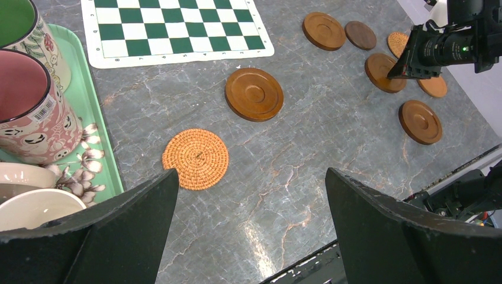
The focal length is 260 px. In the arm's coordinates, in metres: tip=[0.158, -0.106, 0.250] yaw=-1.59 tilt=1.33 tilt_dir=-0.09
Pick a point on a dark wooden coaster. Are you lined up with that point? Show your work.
Dark wooden coaster: pixel (253, 91)
Spot straight below the gripper: (204, 227)
Error right in the picture ≈ 0.069 m
Error up in the picture ≈ 0.240 m
Picture right, in the arm's axes = (cos(yaw), sin(yaw)) = (cos(-1.59), sin(-1.59)) = (-0.019, -1.000)
Picture up, in the arm's axes = (-sin(yaw), cos(yaw)) = (1.000, -0.019)
Move = error right × picture right + error up × picture up = 0.069 × (-0.019, -1.000) + 0.240 × (1.000, -0.019) = (0.239, -0.074) m
Target = tip + move = (0.158, -0.106) + (0.239, -0.074) = (0.397, -0.180) m
Length of the move = √(0.239² + (-0.074)²) = 0.250 m
Lined up (within 0.02 m)? 0.250 ≥ 0.02, so no
